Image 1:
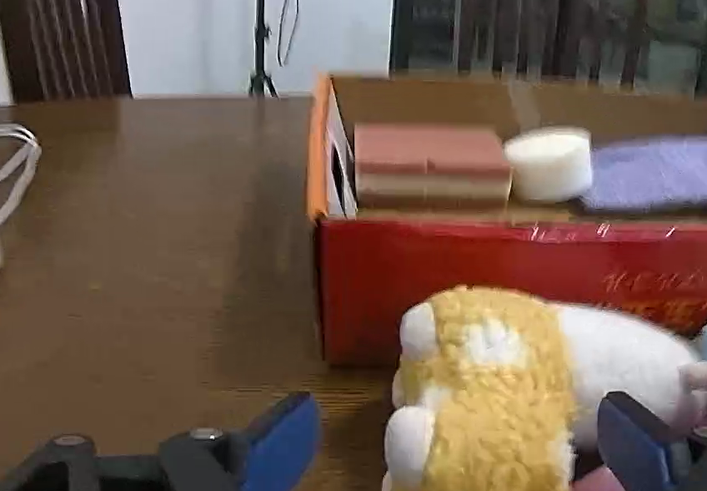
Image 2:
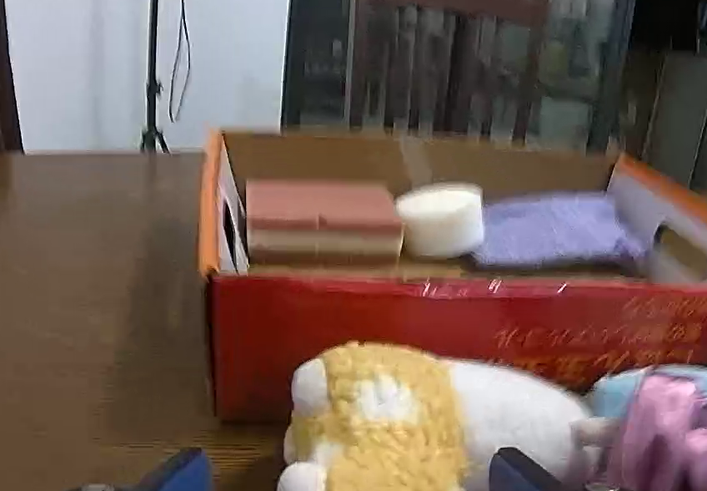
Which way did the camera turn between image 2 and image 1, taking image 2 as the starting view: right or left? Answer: left
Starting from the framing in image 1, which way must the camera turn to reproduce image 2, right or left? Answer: right
